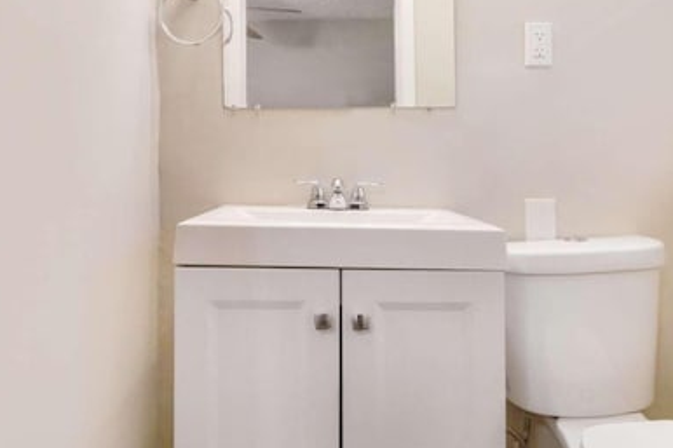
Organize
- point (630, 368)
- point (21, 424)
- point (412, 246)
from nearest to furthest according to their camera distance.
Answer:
point (21, 424)
point (412, 246)
point (630, 368)

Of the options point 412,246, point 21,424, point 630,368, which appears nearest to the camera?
point 21,424

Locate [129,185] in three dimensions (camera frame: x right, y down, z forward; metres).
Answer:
(-0.47, -0.09, 1.21)

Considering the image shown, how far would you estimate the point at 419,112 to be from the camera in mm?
1438

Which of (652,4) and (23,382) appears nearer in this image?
(23,382)

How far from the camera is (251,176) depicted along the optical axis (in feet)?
4.72

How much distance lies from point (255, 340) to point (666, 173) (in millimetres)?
1146

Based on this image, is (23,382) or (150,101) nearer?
(23,382)

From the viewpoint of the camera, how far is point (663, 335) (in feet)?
4.96

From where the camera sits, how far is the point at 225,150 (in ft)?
4.69

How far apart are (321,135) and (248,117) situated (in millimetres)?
199

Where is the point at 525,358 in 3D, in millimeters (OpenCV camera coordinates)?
(422, 297, 1277)

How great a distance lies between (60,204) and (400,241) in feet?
1.98

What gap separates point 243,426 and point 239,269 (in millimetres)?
304

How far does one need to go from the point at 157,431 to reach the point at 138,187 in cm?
65

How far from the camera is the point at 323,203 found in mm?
1418

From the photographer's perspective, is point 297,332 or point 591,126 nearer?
point 297,332

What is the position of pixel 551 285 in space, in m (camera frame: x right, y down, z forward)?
(0.48, 0.13, 1.25)

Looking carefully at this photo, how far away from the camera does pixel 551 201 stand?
57.1 inches

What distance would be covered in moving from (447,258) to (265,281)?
35 cm

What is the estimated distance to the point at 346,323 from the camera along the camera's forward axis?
3.53ft

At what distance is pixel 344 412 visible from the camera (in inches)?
42.8

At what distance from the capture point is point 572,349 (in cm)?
126
